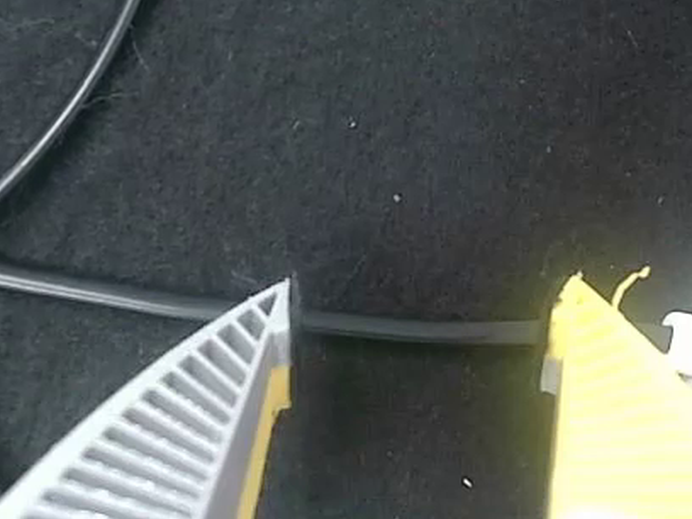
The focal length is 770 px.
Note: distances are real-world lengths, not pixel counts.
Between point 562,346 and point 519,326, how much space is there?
0.040 m

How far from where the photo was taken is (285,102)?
0.491ft

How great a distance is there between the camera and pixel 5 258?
14.2 centimetres

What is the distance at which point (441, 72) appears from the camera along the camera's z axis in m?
0.154

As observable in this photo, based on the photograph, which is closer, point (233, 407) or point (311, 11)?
point (233, 407)

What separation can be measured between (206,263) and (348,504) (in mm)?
53

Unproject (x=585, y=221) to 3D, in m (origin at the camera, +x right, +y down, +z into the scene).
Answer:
(0.050, -0.008, 0.159)

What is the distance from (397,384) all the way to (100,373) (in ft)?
0.182

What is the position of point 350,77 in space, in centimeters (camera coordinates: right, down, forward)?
(0.1, -3.6, 15.1)

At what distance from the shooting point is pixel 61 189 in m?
0.143

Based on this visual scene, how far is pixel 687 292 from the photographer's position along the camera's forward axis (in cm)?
16.2

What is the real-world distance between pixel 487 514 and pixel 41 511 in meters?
0.096

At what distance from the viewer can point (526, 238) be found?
0.157m

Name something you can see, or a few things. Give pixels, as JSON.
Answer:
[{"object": "black cable", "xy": [394, 328]}]

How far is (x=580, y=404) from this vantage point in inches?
4.02

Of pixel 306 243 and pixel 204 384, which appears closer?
pixel 204 384

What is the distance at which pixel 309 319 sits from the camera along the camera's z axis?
0.492ft
